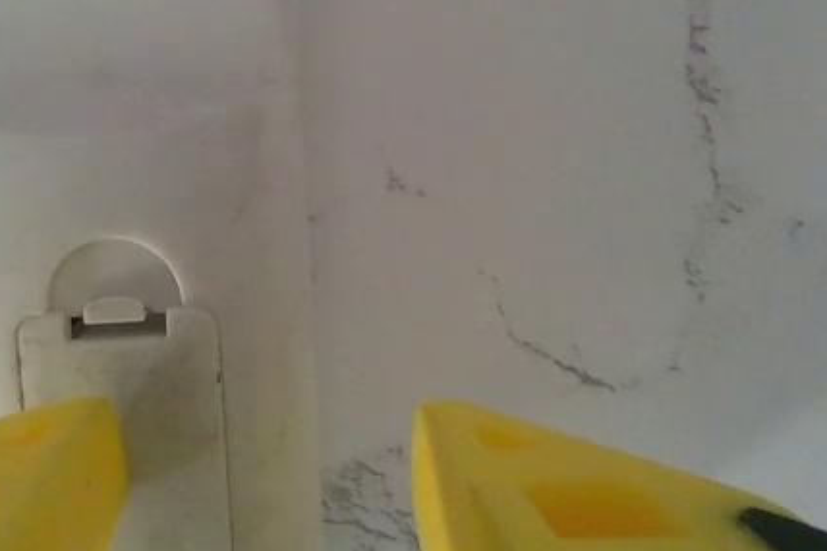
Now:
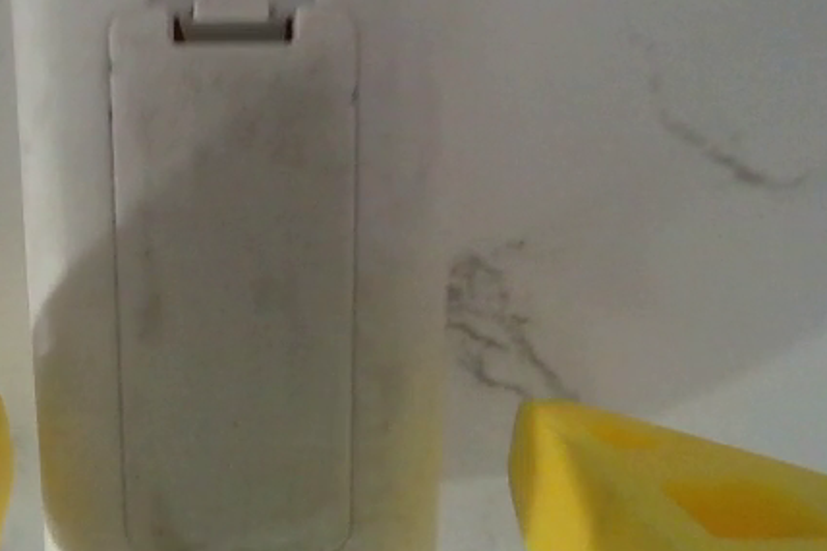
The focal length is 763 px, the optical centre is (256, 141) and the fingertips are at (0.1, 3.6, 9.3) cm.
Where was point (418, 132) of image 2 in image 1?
[276, 400]
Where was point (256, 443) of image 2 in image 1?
out of view
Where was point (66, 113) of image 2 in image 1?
out of view
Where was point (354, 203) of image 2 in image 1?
[225, 466]
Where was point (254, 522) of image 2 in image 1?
out of view
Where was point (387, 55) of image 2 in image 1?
[245, 341]
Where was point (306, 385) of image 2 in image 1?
out of view
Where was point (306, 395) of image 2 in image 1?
out of view
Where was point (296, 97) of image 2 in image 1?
[171, 381]
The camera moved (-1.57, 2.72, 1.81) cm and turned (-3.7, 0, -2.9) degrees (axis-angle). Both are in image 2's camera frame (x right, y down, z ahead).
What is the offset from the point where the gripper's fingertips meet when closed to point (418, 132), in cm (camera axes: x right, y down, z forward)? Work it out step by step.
Same point in image 1: (276, 400)
Lens distortion: small
Corrected for the turn = (276, 400) rotated by (3.7, 0, 2.9) degrees = (264, 347)
Parallax in y = 347 - 132 = 215 px
Pixels from centre = 347 - 141 = 206 px
Depth = (focal length * move down - pixels from centre * move ahead) / parallax = (763 * 2.72 - 206 * 1.81) / 215 = (2075.36 - 372.86) / 215 = 1702.5 / 215 = 7.9 cm
Right of the camera = (x - centre x) * depth / focal length = (418 - 256) * 7.9 / 763 = 1.7 cm
Down from the camera = (y - centre y) * depth / focal length = (132 - 141) * 7.9 / 763 = -0.1 cm
Offset = (right, down, depth) - fingertips = (1.7, -0.1, 7.9) - (0.1, 3.6, 9.3) = (1.6, -3.7, -1.4) cm
Between the fingers? no
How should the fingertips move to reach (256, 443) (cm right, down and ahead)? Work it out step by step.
Same point in image 1: out of view, so can't triangulate
Depth by eye ≈ 8.4 cm
Right of the camera = (x - centre x) * depth / focal length = (256 - 256) * 8.4 / 763 = 0.0 cm
Down from the camera = (y - centre y) * depth / focal length = (443 - 141) * 8.4 / 763 = 3.3 cm
Offset = (right, down, depth) - fingertips = (0.0, 3.3, 8.4) - (0.1, 3.6, 9.3) = (-0.1, -0.3, -0.9) cm
Between the fingers? yes
